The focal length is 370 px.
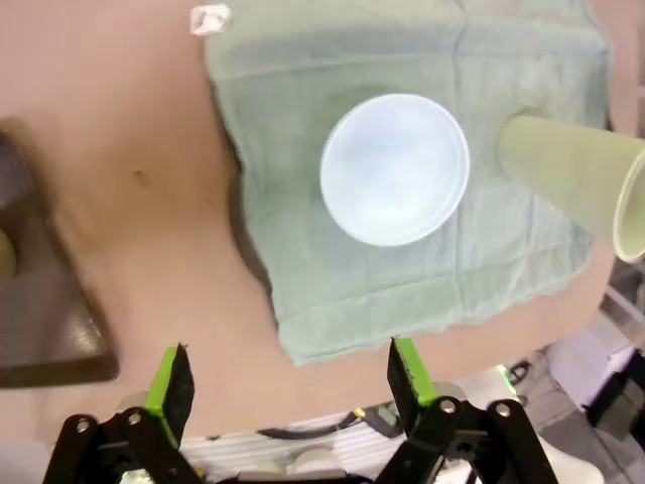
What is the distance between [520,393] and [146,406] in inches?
109.07

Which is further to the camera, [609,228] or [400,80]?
[400,80]

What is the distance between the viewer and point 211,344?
37.0 cm

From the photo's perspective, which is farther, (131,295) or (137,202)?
(131,295)

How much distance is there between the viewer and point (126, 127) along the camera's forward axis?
25.5 cm

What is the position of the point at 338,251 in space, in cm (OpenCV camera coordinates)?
(1.6, 0.3, 32.9)

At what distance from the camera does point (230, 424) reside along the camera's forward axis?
436 millimetres

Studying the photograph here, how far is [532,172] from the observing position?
0.270m

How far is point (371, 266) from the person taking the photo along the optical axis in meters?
0.343

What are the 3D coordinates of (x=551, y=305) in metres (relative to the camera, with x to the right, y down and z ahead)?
(0.331, 0.082, 0.448)

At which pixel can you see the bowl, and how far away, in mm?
(395, 167), 252 mm

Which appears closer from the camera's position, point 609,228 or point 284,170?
point 609,228

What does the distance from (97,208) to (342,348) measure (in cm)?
28.3

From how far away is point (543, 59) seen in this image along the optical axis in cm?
27.3

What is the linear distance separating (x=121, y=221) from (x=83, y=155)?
6.8 centimetres

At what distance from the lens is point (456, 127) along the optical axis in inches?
9.61

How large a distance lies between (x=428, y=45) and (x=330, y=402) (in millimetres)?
416

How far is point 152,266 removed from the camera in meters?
0.317
